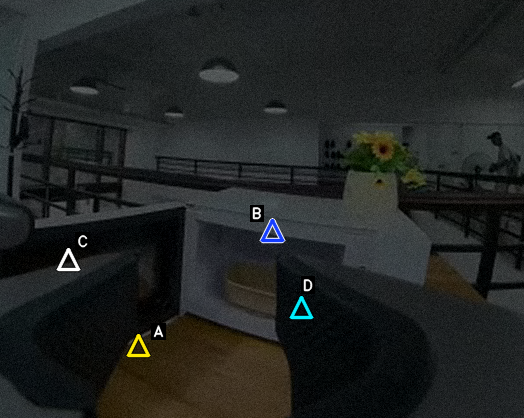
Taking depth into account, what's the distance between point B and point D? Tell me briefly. 38.6 cm
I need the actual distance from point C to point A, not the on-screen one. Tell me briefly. The distance is about 21.6 cm.
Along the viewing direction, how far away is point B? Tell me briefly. The depth is 46.4 cm.
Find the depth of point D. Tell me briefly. 7.8 cm or so.
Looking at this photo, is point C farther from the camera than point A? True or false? false
